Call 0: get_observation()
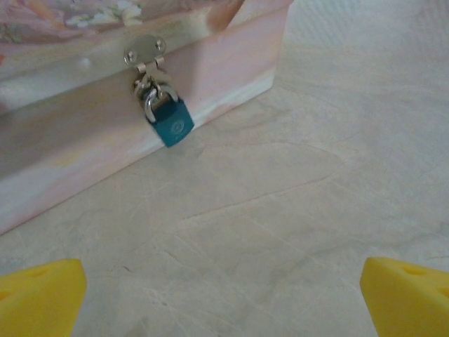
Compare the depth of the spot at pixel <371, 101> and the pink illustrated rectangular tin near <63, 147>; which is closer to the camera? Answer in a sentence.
The pink illustrated rectangular tin near <63, 147> is closer.
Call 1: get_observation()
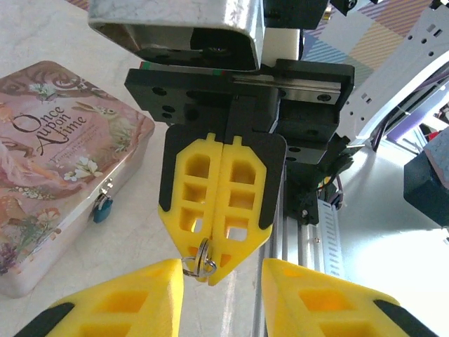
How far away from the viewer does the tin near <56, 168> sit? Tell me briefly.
Roughly 0.286 m from the viewpoint.
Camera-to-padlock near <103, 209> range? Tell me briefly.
0.328 m or so.
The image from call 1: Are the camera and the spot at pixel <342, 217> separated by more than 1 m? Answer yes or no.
no
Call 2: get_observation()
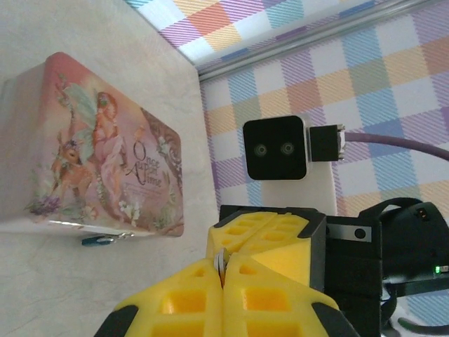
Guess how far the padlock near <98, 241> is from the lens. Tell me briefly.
Approximately 0.334 m.
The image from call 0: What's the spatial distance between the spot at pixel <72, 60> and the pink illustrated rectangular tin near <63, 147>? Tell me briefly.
Looks like 0.049 m.
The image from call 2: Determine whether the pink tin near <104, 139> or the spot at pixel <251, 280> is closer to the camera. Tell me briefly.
The spot at pixel <251, 280>, by the look of it.
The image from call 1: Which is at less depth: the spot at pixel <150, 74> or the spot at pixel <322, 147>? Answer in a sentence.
The nearer one is the spot at pixel <150, 74>.
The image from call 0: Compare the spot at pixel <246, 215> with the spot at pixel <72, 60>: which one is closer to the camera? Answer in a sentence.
It's the spot at pixel <72, 60>.
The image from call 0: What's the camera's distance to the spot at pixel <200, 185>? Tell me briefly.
Close to 0.179 m.
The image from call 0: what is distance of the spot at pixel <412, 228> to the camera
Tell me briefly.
Estimated at 0.164 m.
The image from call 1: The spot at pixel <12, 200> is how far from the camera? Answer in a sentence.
It's about 0.250 m away.
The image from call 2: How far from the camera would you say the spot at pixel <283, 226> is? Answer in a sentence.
Its depth is about 0.135 m.
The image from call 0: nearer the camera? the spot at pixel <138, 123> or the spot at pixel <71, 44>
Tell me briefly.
The spot at pixel <71, 44>, I think.
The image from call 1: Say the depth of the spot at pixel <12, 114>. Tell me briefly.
0.304 m or so.
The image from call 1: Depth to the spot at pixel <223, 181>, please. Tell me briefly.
About 0.115 m from the camera.
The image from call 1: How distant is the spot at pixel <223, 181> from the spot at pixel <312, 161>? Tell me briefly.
roughly 0.074 m
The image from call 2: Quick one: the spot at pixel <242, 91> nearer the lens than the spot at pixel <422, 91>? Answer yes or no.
no
